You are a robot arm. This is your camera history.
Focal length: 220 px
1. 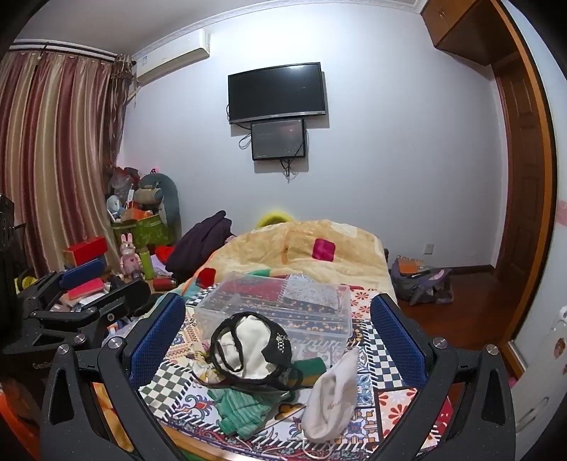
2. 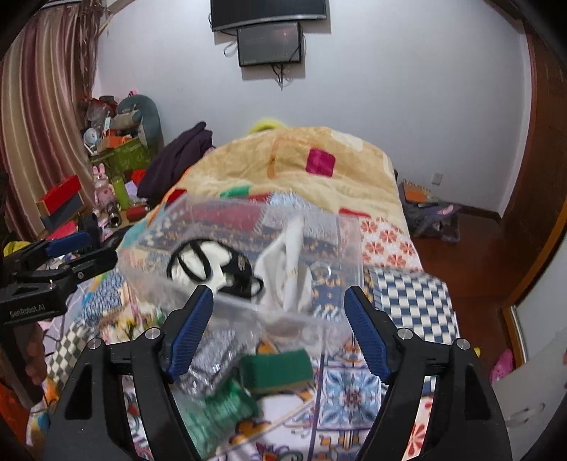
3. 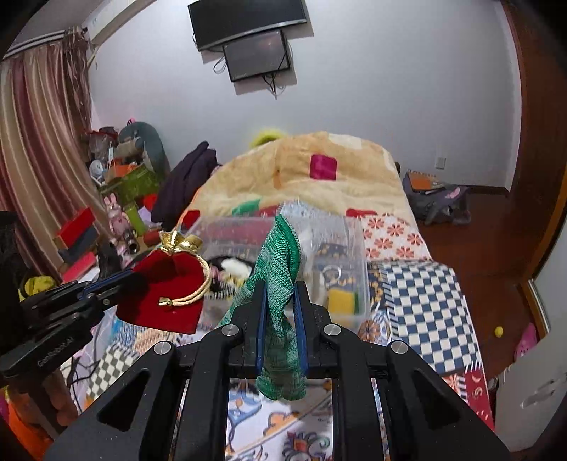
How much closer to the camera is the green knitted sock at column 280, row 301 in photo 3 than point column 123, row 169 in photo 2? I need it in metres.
1.152 metres
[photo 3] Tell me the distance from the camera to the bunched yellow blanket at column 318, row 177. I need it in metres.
about 0.650 metres
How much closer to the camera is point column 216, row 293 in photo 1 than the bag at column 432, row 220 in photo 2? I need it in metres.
0.660 metres
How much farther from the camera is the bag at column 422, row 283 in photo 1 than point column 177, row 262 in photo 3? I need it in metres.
1.026 metres
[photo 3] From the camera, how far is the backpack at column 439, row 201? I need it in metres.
about 1.027 metres
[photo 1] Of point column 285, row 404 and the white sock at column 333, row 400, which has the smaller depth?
the white sock at column 333, row 400
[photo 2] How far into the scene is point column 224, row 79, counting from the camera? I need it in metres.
about 1.195 metres
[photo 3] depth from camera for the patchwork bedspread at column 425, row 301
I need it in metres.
about 0.243 metres
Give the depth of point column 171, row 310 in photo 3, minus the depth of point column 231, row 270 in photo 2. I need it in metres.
-0.102 metres
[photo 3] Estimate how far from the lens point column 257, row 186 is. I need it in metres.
about 0.703 metres
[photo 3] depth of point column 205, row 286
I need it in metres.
about 0.153 metres
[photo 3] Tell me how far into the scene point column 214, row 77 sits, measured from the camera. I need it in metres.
about 1.186 metres
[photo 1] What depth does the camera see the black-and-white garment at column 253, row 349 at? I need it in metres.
about 0.261 metres
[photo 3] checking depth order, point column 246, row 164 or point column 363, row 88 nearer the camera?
point column 246, row 164
